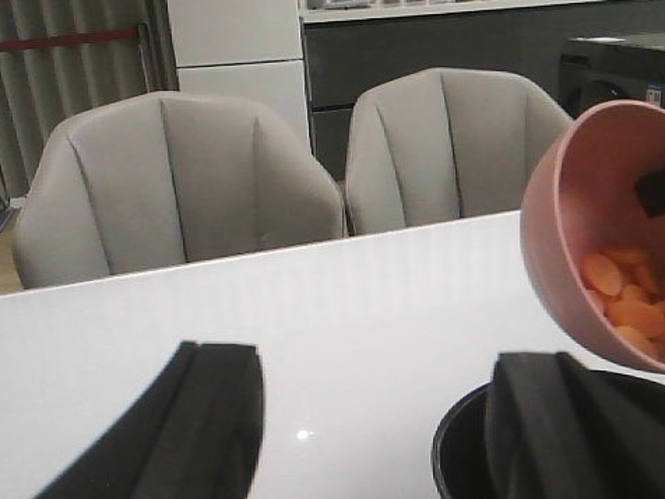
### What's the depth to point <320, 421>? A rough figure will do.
Around 55 centimeters.

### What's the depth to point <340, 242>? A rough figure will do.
Around 91 centimeters.

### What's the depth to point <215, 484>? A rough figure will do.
Around 8 centimeters.

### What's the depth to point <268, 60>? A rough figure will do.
Around 313 centimeters.

